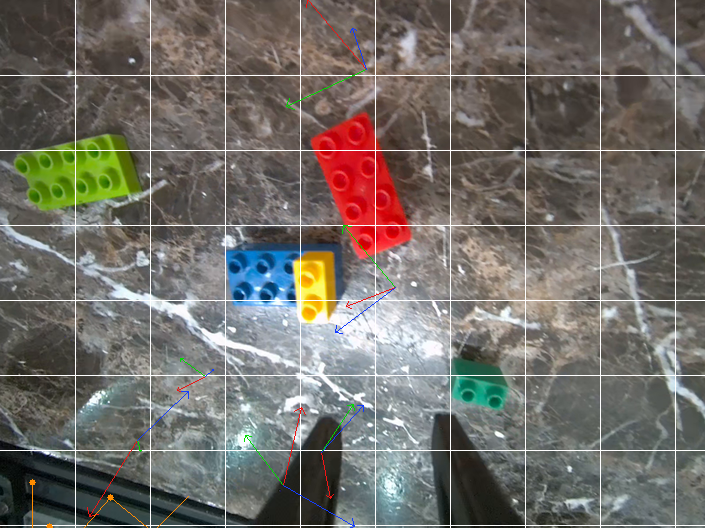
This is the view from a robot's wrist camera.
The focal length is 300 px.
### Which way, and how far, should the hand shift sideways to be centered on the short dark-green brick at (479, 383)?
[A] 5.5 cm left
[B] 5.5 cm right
[B]

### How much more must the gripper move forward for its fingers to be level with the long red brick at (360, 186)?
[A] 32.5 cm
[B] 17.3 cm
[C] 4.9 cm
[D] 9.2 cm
[D]

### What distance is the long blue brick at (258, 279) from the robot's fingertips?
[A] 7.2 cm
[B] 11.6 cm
[B]

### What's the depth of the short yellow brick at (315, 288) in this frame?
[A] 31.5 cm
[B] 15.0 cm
[B]

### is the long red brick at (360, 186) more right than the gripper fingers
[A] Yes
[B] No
[B]

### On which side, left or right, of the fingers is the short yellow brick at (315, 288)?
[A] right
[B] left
[B]

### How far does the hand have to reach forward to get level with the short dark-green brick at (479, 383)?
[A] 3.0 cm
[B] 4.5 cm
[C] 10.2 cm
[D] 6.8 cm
[D]

